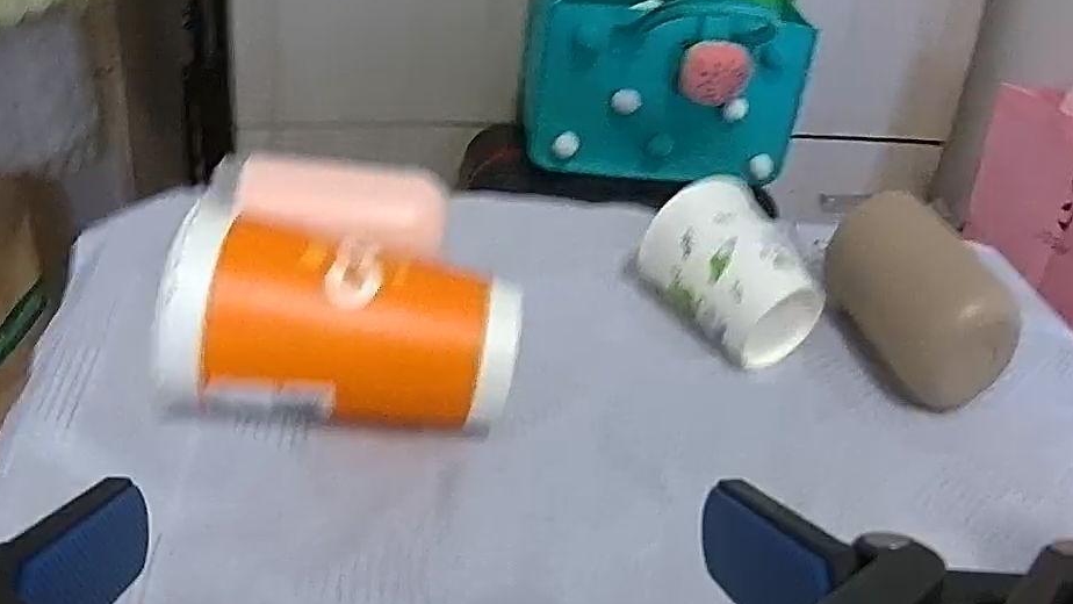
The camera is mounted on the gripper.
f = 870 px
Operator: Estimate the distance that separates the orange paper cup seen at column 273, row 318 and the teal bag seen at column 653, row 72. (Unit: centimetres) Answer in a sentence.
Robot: I'd say 62.2 centimeters.
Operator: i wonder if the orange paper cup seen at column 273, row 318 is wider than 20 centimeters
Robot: no
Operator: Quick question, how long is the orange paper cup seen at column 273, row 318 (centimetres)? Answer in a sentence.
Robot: It measures roughly 13.6 centimeters.
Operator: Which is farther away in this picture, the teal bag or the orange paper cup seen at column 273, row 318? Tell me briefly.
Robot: Looks like the teal bag.
